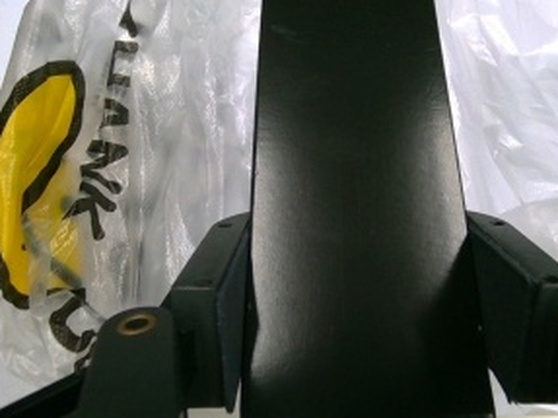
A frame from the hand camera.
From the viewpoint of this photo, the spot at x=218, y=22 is 253 millimeters away.
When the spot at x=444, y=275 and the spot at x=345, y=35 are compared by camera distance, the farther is the spot at x=345, y=35.
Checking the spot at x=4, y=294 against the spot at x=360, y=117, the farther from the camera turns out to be the spot at x=4, y=294.
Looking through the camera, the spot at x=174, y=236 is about 206 millimeters away.
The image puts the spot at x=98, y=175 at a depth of 206 millimeters.
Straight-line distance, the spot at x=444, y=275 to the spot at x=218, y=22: 220 millimeters.
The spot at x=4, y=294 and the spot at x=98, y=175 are 64 millimeters apart.
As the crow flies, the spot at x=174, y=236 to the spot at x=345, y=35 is 130 millimeters.
